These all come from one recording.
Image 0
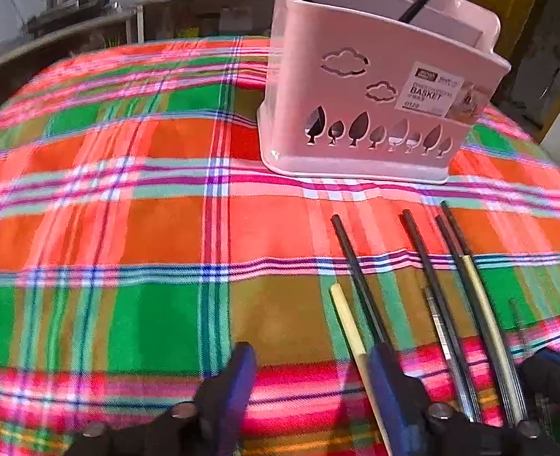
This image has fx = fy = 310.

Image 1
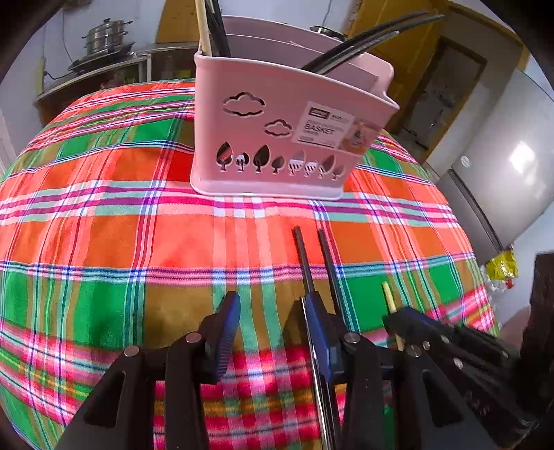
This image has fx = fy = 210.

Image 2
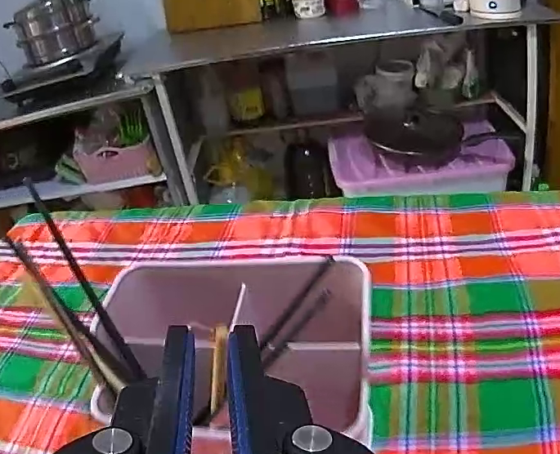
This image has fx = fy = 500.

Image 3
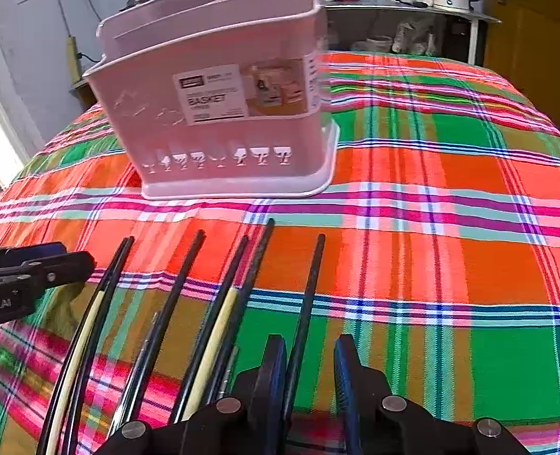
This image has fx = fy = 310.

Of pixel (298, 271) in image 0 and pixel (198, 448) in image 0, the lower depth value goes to pixel (198, 448) in image 0.
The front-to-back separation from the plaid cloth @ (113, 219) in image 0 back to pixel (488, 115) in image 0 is 17 centimetres.
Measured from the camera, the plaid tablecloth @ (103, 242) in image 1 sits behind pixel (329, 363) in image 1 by 5 centimetres.
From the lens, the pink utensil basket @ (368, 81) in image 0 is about 16 centimetres away.
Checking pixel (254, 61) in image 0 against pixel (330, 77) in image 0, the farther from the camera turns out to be pixel (254, 61) in image 0.
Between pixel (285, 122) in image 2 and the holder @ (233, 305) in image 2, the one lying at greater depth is pixel (285, 122) in image 2.
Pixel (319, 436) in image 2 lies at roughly 8 centimetres from the camera.
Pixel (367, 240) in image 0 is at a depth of 17 centimetres.
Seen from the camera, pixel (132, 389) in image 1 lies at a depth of 5 centimetres.
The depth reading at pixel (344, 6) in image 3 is 91 centimetres.
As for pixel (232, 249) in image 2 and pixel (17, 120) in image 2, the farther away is pixel (17, 120) in image 2.
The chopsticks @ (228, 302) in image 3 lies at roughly 15 centimetres from the camera.
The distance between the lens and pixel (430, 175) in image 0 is 22 centimetres.
